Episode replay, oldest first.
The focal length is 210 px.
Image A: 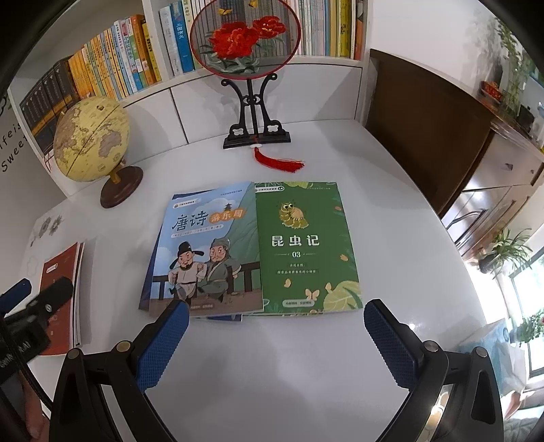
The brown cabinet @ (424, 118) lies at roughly 28.5 centimetres from the camera.
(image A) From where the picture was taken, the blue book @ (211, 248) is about 28.6 centimetres away.
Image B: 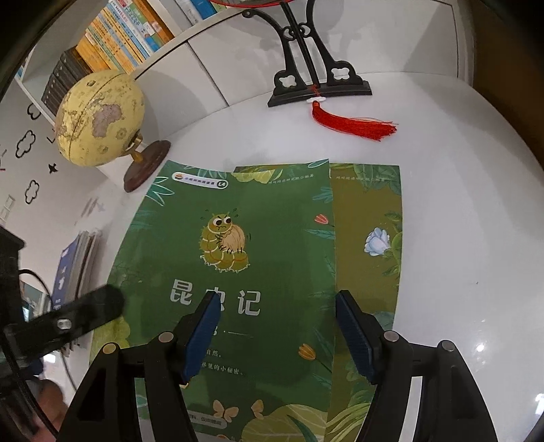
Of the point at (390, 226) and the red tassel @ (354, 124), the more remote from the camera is the red tassel @ (354, 124).
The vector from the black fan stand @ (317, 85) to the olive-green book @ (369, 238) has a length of 24.3 centimetres.
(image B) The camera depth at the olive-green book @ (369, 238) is 13.3 centimetres.
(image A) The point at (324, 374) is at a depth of 20.5 centimetres.
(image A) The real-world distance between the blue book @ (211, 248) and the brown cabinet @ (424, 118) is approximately 46.5 centimetres.
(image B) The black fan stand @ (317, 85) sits 23.4 centimetres from the camera.
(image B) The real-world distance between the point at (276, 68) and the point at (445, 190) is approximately 33.0 centimetres.
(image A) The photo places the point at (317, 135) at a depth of 46.1 centimetres.
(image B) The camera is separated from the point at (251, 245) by 14.8 centimetres.
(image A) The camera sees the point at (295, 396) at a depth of 19.3 centimetres.
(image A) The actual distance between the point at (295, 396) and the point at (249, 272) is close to 16.4 centimetres.
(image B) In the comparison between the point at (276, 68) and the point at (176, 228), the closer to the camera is the point at (176, 228).
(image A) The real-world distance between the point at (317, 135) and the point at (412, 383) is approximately 51.8 centimetres.
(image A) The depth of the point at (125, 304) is 26.1 centimetres.
